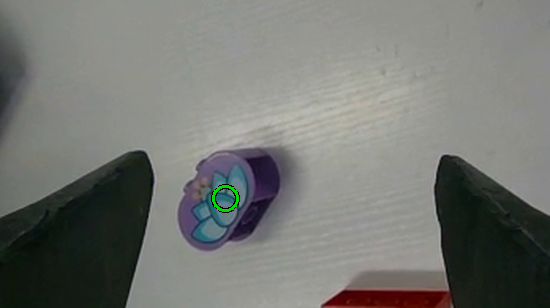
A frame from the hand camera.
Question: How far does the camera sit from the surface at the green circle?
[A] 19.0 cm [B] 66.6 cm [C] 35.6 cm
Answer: [C] 35.6 cm

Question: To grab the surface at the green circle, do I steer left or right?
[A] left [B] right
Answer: [A] left

